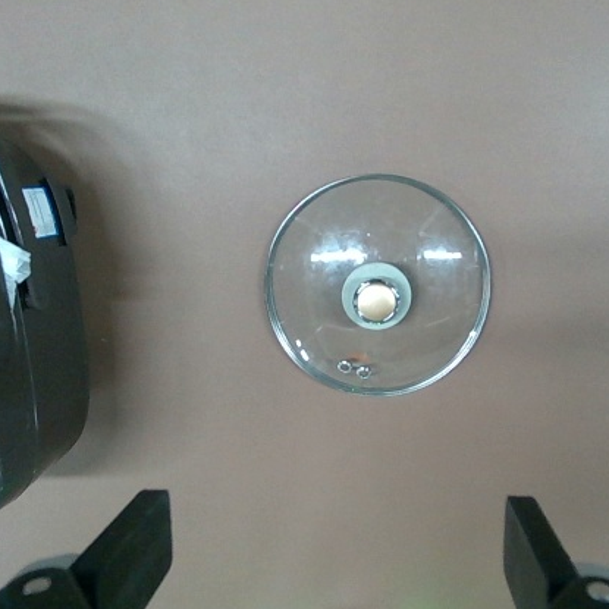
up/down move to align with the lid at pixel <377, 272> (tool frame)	up by 0.066 m
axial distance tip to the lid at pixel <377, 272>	0.410 m
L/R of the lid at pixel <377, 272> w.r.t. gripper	right
